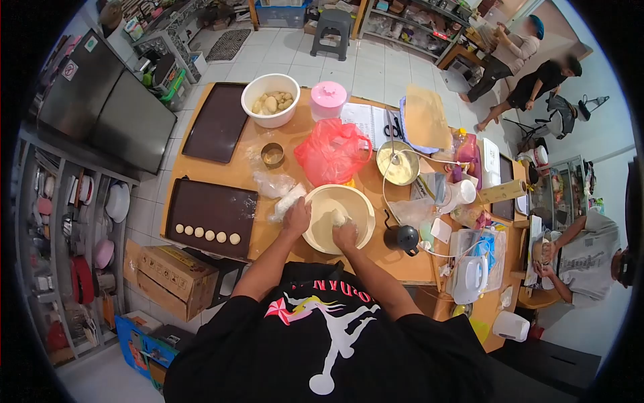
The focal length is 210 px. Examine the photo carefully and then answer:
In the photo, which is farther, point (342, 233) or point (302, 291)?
point (342, 233)

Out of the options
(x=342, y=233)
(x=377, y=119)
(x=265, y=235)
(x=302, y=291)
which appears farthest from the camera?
(x=377, y=119)

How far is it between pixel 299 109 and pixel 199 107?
17.40 inches

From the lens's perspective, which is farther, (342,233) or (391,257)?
(391,257)

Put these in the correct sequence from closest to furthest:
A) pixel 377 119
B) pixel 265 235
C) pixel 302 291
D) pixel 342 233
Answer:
1. pixel 302 291
2. pixel 342 233
3. pixel 265 235
4. pixel 377 119

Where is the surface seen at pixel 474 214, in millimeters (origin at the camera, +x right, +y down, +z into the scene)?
(565, 20, 645)

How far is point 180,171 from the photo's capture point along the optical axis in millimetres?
667

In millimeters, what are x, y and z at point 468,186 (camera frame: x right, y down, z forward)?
(533, -84, 644)

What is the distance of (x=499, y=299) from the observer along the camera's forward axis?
758 mm

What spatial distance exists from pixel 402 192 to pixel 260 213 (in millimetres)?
534

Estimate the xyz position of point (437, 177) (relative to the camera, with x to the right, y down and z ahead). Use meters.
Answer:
(0.377, -0.109, 0.623)

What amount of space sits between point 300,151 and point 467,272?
30.27 inches

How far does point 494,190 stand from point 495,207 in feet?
1.067

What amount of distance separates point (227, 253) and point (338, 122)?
59.7 centimetres

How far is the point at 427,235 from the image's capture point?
2.385 feet

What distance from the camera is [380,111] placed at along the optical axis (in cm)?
78.6

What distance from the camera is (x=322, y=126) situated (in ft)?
2.113

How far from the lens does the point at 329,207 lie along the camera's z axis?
0.703 meters

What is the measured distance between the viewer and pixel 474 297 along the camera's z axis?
0.576 meters

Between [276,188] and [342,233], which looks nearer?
[342,233]

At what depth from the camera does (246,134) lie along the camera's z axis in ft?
2.392

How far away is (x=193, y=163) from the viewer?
2.270ft

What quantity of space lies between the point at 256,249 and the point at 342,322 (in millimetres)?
464
